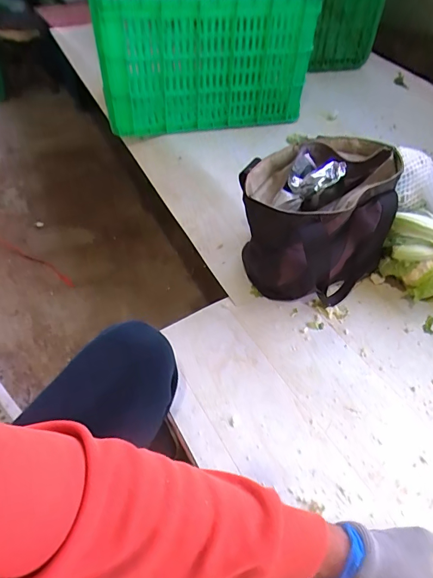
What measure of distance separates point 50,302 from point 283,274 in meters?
0.70

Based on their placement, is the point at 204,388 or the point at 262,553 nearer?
the point at 262,553

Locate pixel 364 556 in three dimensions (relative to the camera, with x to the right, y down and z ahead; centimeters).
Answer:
(11.8, 21.4, 32.9)

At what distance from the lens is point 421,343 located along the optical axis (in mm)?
657

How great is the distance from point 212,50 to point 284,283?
0.71 meters

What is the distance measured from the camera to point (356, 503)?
0.50m

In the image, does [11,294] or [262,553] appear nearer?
[262,553]

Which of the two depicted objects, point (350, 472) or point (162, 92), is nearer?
point (350, 472)

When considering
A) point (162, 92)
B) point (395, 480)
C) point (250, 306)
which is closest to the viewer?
point (395, 480)

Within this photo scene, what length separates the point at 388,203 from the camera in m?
0.64

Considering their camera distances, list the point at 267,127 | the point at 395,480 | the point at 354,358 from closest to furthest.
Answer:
the point at 395,480 < the point at 354,358 < the point at 267,127

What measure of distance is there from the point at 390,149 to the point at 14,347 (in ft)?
3.05

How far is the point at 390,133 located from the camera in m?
1.19

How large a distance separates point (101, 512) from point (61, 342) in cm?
85.3

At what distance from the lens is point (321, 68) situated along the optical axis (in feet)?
4.89

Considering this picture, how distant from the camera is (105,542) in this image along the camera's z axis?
284 mm

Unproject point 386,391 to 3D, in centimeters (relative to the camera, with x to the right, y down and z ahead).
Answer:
(24.6, 14.8, 59.6)

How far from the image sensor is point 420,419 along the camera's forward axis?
22.40 inches

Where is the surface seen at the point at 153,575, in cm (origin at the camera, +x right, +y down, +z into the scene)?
(-4.6, 20.6, 29.7)

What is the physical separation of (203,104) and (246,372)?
803 millimetres

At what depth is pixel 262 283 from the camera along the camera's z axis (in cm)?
70.4

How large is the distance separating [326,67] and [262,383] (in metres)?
1.32

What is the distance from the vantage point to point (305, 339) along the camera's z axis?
0.66m
